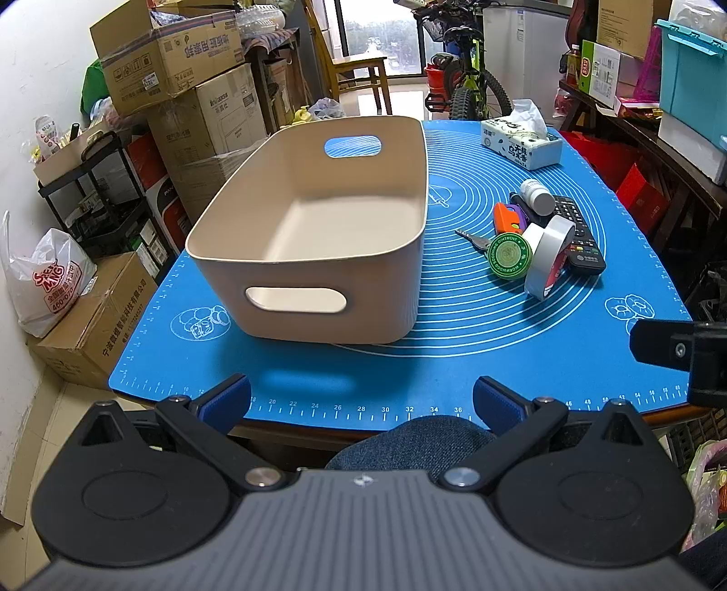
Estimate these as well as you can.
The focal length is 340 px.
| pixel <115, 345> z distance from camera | 79.7 cm |
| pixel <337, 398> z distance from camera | 27.7 cm |
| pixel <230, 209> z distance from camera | 32.7 cm |
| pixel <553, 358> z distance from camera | 27.1 cm |
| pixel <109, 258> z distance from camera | 92.5 cm |
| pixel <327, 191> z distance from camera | 48.9 cm |
